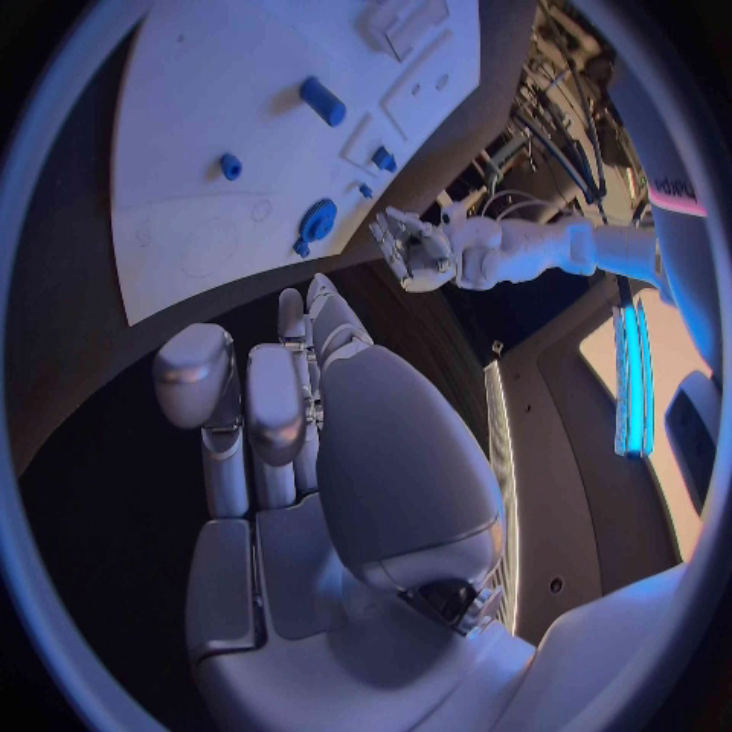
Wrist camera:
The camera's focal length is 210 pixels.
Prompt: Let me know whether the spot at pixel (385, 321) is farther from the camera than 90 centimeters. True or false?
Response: True

